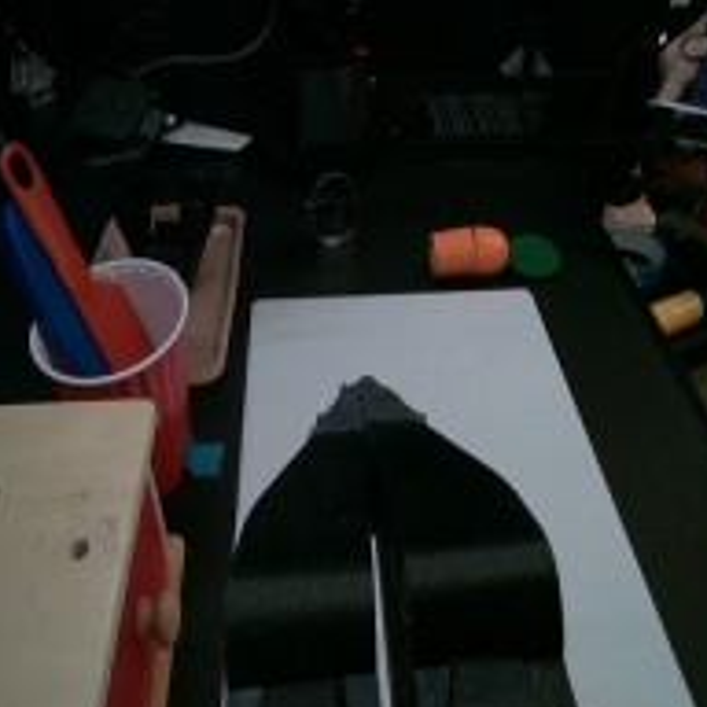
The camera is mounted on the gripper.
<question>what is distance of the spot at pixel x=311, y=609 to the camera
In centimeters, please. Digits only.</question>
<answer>8</answer>
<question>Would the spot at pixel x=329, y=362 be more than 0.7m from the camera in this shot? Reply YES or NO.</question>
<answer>NO</answer>
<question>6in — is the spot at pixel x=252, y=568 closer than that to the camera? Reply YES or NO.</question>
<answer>YES</answer>
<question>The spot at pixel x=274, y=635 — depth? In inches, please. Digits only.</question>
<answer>3</answer>
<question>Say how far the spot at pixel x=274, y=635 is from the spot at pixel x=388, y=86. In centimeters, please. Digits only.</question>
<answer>84</answer>
